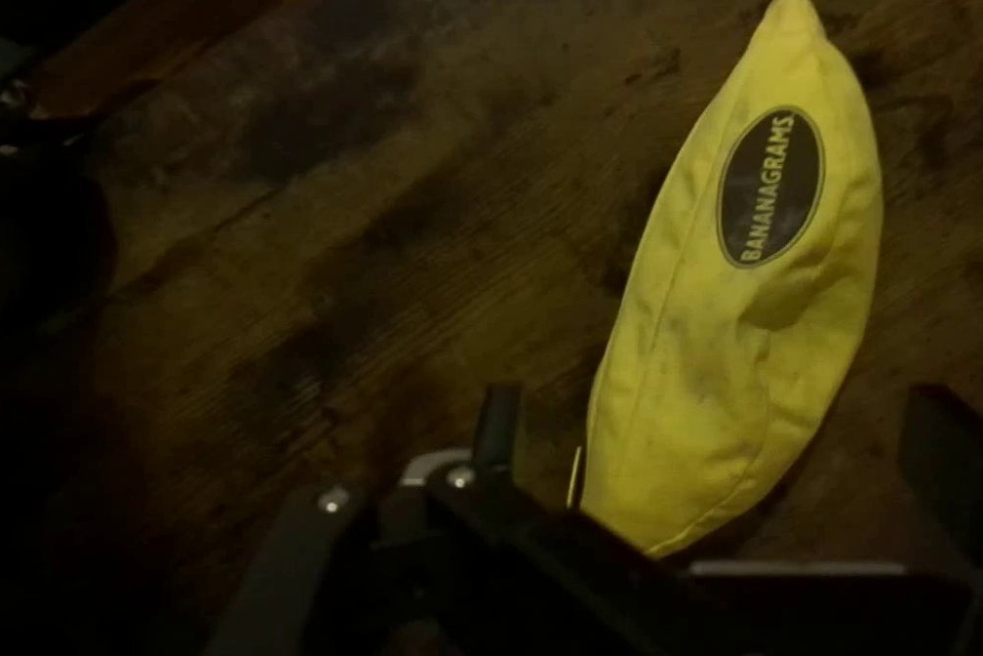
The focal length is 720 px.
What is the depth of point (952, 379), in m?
0.292
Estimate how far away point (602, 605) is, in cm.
8.1
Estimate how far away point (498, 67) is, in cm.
25.7
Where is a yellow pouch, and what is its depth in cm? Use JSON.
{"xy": [750, 286], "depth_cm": 22.3}
